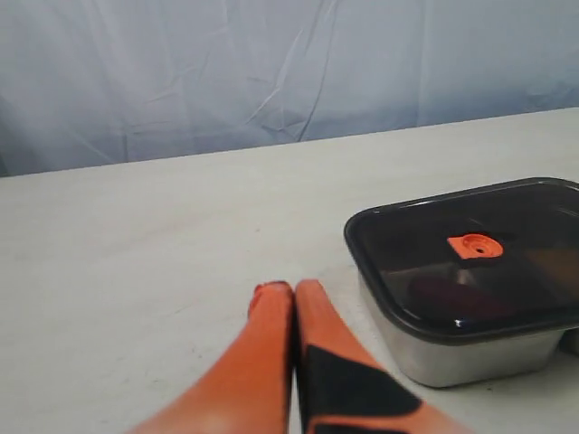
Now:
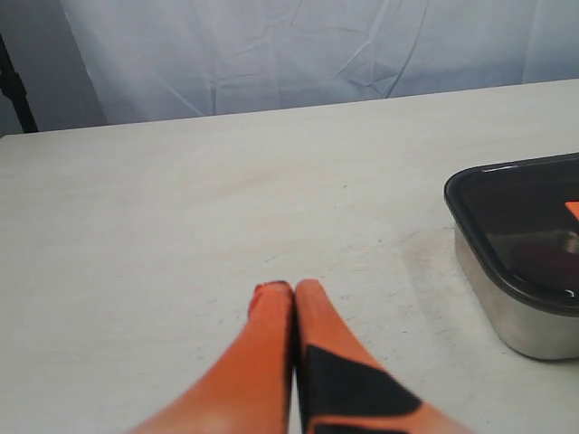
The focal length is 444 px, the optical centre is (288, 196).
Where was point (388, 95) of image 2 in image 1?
[300, 139]
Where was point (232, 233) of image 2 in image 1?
[141, 287]
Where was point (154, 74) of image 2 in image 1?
[59, 123]
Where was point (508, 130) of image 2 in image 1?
[405, 170]
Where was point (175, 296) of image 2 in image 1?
[77, 361]
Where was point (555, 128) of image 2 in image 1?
[445, 167]
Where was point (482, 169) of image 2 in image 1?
[375, 210]
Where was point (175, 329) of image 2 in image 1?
[77, 398]
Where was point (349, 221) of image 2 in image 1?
[262, 266]
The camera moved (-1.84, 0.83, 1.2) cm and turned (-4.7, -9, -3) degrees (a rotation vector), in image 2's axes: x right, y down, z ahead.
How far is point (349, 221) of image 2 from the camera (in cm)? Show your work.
Same point in image 1: (262, 266)
Lens distortion: small
Without the rotation = (262, 266) rotated by (4.7, 9, 3) degrees = (329, 230)
Disparity in x = 329 - 349 = -20 px
Pixels from centre = 329 - 288 = 41 px
Depth = (focal length × move right - pixels from centre × move ahead) / disparity = (444 × (-1.84) - 41 × 1.2) / (-20) = (-816.96 - 49.2) / (-20) = -866.16 / (-20) = 43.3 cm
